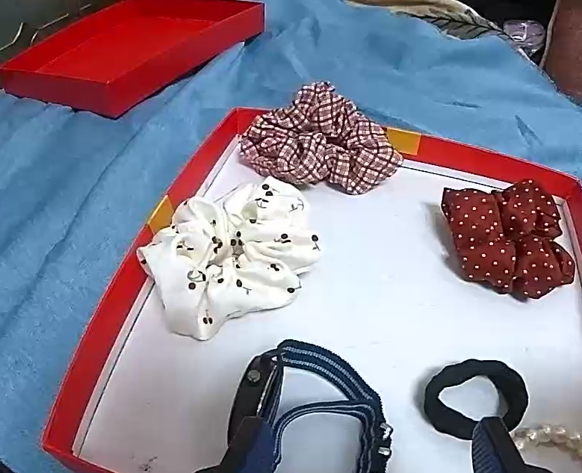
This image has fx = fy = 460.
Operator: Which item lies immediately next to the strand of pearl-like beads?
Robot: The black hair tie
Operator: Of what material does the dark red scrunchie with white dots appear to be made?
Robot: It appears to be made of fabric.
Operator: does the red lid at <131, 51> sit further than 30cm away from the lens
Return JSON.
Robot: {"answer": true}
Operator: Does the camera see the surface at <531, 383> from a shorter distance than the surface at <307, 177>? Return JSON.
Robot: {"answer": true}
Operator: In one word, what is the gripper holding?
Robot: Nothing
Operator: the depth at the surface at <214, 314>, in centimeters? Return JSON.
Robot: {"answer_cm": 21.0}
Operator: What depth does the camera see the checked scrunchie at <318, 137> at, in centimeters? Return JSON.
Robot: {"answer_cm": 29.1}
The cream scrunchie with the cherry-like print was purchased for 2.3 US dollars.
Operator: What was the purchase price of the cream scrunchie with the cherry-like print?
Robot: 2.3 US dollars
